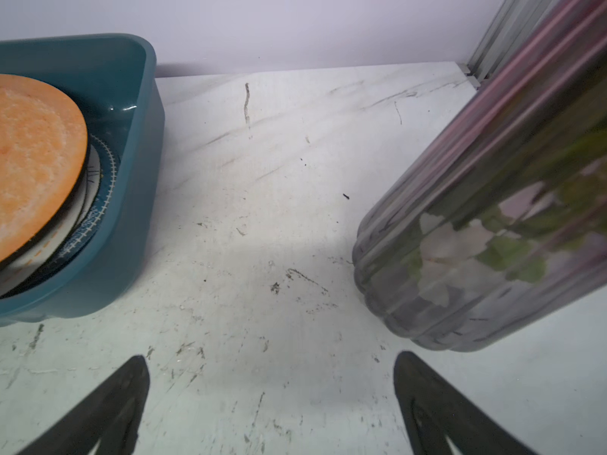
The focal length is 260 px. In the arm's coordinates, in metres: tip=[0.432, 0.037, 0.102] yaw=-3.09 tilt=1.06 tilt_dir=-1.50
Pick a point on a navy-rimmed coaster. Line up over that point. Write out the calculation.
Navy-rimmed coaster: at (104, 186)
Going straight down, the gripper lands at: (273, 386)
Error right in the image ≈ -0.155 m
Error up in the image ≈ 0.146 m
Image right, in the arm's axes = (cos(yaw), sin(yaw)) = (cos(-3.09), sin(-3.09)) = (-0.999, -0.052)
Image up, in the arm's axes = (-sin(yaw), cos(yaw)) = (0.052, -0.999)
Move = error right × image right + error up × image up = -0.155 × (-0.999, -0.052) + 0.146 × (0.052, -0.999) = (0.162, -0.138) m
Target = tip + move = (0.432, 0.037) + (0.162, -0.138) = (0.594, -0.101) m
Distance to move = √(0.162² + (-0.138)²) = 0.213 m
Already lined up (within 0.02 m)? 0.213 ≥ 0.02, so no
